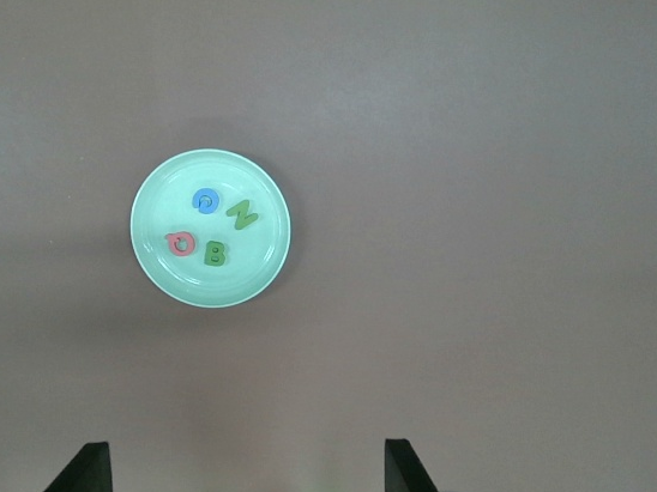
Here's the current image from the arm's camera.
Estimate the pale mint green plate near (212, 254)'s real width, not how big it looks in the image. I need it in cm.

19.7 cm

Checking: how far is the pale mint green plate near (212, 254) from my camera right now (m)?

0.599 m

